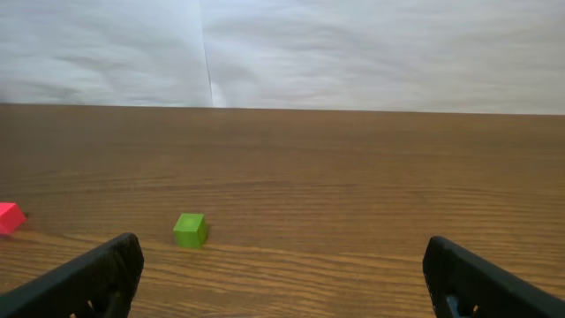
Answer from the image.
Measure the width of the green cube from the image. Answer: roughly 3.5 centimetres
